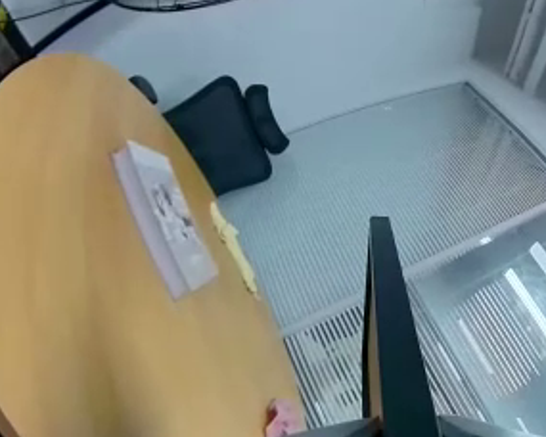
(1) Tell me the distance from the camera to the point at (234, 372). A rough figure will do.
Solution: About 567 millimeters.
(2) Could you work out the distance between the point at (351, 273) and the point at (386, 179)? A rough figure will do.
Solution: About 536 millimeters.
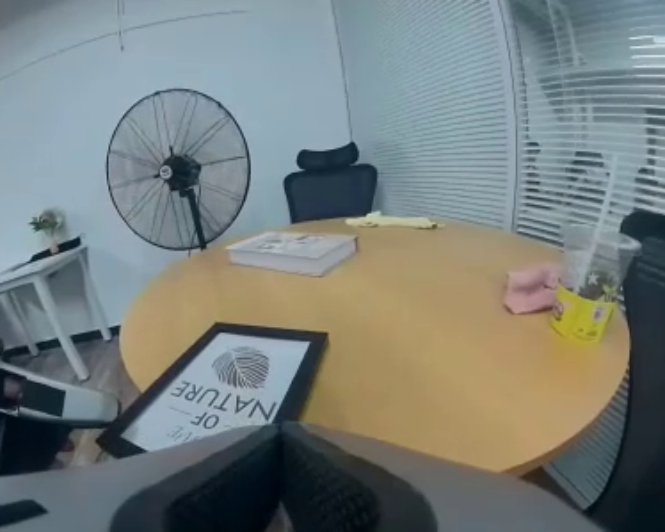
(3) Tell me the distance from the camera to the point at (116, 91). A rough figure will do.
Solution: About 1247 millimeters.
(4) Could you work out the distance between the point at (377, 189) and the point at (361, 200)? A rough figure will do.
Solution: About 164 millimeters.
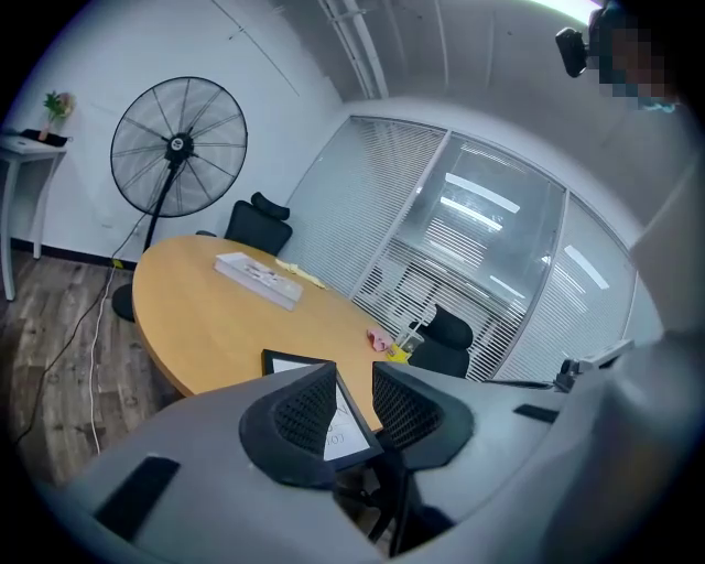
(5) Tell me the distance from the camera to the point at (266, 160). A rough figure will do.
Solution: About 1215 millimeters.
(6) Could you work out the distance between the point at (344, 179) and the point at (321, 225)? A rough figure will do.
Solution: About 465 millimeters.
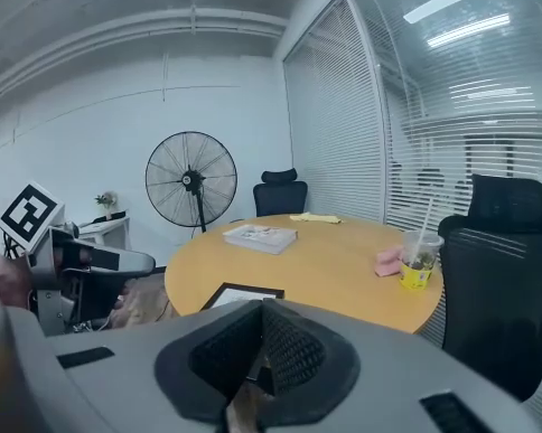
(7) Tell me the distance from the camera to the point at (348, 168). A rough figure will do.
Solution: About 1071 millimeters.
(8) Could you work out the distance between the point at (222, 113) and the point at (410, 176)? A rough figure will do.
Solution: About 1847 millimeters.
